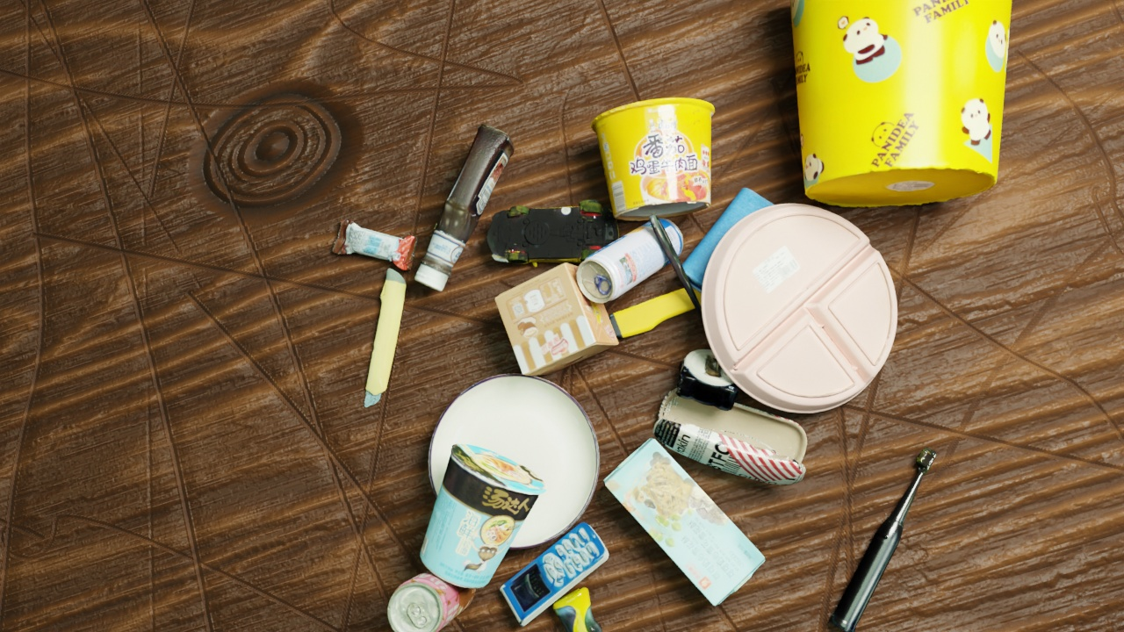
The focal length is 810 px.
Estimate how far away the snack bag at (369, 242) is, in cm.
97.2
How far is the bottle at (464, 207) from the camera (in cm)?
93.7
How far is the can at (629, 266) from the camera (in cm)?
87.9
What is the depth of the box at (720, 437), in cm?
87.3
